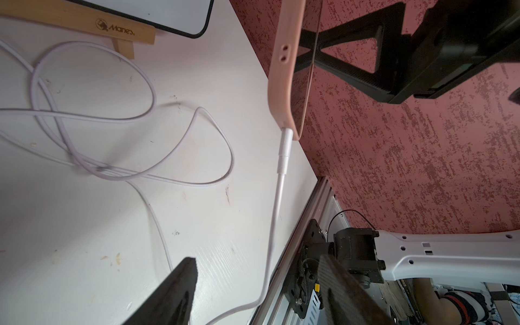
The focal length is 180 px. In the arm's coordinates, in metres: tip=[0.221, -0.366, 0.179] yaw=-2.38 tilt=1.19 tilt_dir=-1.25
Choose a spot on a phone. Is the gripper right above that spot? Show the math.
Phone: at (300, 12)
Spot straight below the gripper: (144, 269)
Error right in the image ≈ -0.039 m (measured parallel to the ground, though from here the point appears right of the landing spot)
Error up in the image ≈ 0.087 m
Image right, in the arm's axes = (cos(yaw), sin(yaw)) = (cos(-2.38), sin(-2.38)) = (-0.724, -0.690)
Image up, in the arm's axes = (-sin(yaw), cos(yaw)) = (0.690, -0.724)
Move = error right · image right + error up · image up = -0.039 · (-0.724, -0.690) + 0.087 · (0.690, -0.724) = (0.088, -0.036) m
Goal = tip + move = (0.221, -0.366) + (0.088, -0.036) = (0.309, -0.402) m
Distance to move = √(0.088² + (-0.036)²) = 0.095 m
Lined up (within 0.02 m)? 0.095 ≥ 0.02, so no
